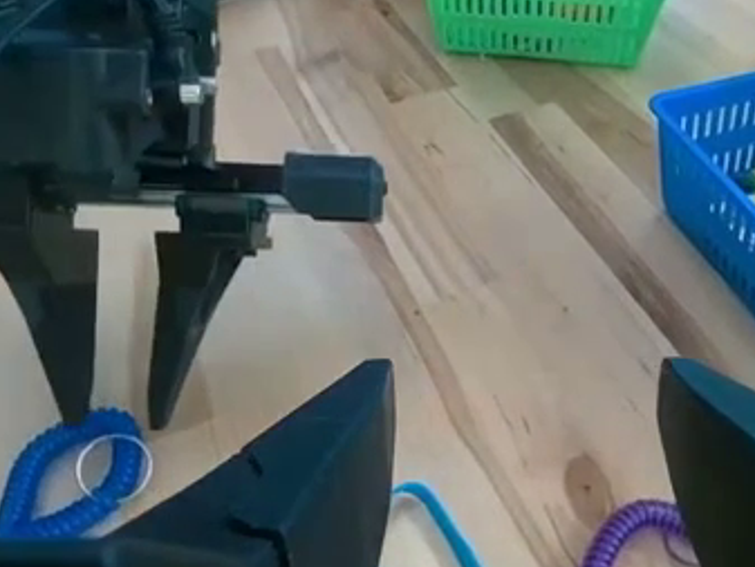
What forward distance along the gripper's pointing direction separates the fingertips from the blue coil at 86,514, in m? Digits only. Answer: 0.106
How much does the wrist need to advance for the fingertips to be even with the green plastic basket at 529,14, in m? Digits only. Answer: 0.364
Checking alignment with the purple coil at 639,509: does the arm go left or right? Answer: right
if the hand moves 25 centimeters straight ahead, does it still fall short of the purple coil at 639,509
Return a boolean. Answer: False
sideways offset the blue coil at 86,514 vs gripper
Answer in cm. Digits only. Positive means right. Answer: -14.4
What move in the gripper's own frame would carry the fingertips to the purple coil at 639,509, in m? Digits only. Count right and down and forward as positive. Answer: 0.046, 0.111, 0.105
